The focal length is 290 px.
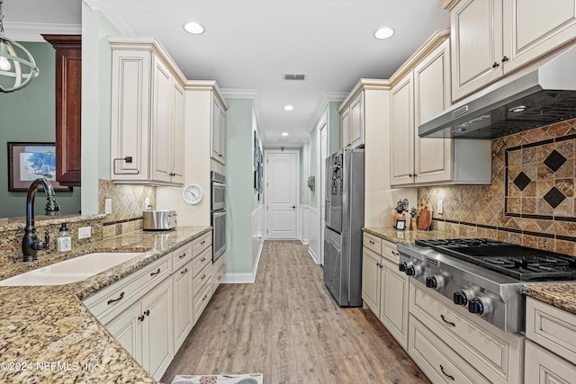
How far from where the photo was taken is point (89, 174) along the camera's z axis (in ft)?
7.00

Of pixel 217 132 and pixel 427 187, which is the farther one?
pixel 217 132

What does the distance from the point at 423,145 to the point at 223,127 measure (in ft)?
8.13

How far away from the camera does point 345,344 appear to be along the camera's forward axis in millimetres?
2367

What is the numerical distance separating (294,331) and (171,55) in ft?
9.99

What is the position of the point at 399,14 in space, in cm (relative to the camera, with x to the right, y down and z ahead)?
(90, -144, 235)

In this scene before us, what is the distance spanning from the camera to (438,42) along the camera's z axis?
2211 mm

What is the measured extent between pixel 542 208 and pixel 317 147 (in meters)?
3.84

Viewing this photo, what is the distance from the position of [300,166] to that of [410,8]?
18.7 ft

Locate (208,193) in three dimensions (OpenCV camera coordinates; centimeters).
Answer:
(-90, 2, 326)

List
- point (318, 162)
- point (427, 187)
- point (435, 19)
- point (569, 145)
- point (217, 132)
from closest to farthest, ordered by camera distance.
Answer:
point (569, 145) < point (435, 19) < point (427, 187) < point (217, 132) < point (318, 162)

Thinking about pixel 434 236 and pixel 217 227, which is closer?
pixel 434 236

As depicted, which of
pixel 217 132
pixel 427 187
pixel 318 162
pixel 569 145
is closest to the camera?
pixel 569 145

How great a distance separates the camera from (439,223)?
274 centimetres

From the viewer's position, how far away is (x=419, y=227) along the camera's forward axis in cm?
290

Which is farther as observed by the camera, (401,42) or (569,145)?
(401,42)

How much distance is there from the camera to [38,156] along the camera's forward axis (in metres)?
2.63

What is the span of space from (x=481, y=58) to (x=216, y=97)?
268 cm

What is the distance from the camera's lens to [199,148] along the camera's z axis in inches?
129

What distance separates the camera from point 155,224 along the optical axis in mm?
2705

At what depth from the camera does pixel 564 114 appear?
149 cm

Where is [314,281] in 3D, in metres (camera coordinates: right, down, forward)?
(0.37, 1.26, 4.04)

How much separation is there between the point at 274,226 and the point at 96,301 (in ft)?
22.0
